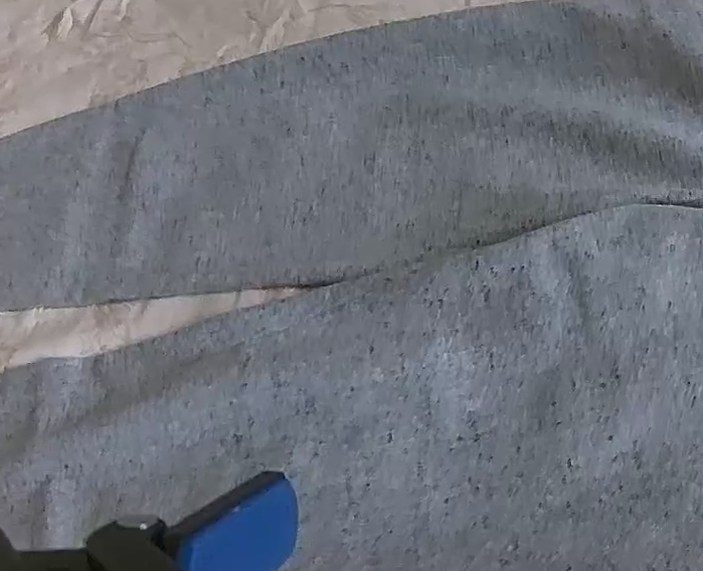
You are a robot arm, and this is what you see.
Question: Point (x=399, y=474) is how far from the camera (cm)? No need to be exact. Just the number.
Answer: 34

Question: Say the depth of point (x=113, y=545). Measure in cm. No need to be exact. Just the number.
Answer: 9

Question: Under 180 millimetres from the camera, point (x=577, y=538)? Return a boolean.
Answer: False

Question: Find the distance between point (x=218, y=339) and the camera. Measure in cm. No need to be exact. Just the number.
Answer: 42

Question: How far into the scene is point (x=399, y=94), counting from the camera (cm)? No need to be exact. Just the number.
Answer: 47

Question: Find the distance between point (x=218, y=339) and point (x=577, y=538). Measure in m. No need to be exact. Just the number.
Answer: 0.22

